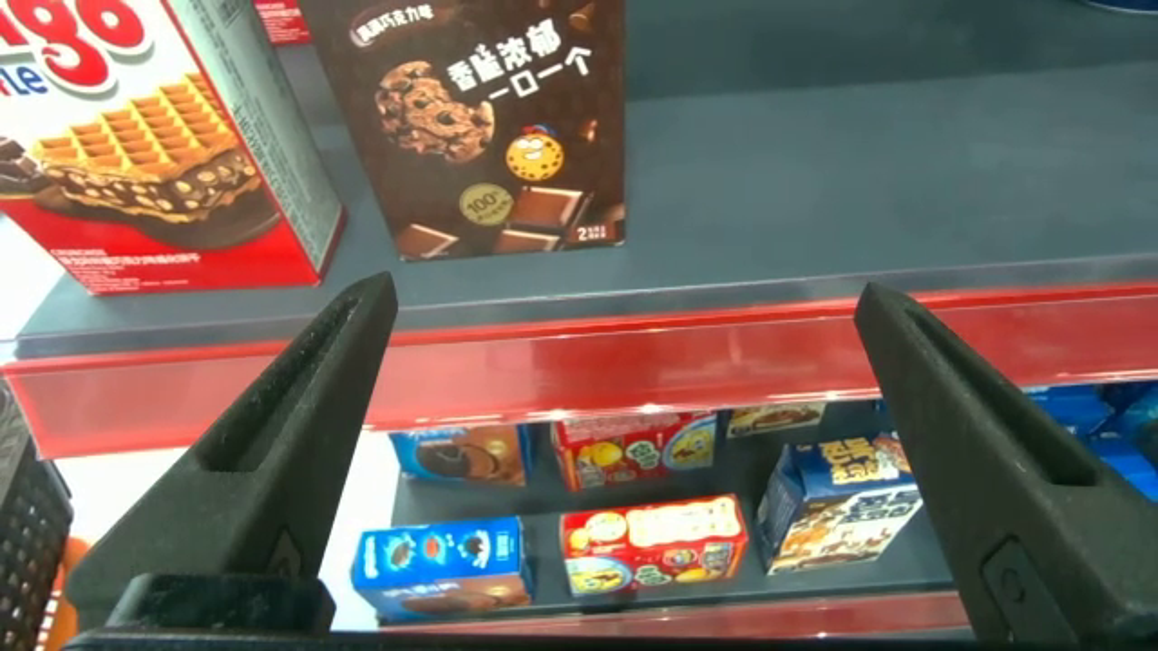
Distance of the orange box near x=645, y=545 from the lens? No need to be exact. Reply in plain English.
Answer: From where the picture was taken, the orange box near x=645, y=545 is about 0.45 m away.
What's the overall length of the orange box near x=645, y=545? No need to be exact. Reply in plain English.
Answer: The object referred to as the orange box near x=645, y=545 is roughly 0.14 m long.
